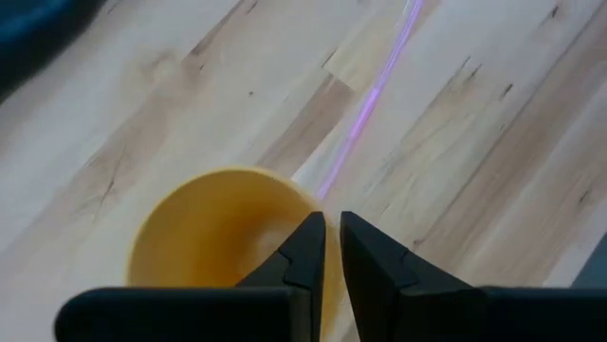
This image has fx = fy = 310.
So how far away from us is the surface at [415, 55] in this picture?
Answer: 0.24 meters
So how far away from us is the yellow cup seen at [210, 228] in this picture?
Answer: 0.16 meters
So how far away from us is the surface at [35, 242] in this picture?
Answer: 0.23 meters
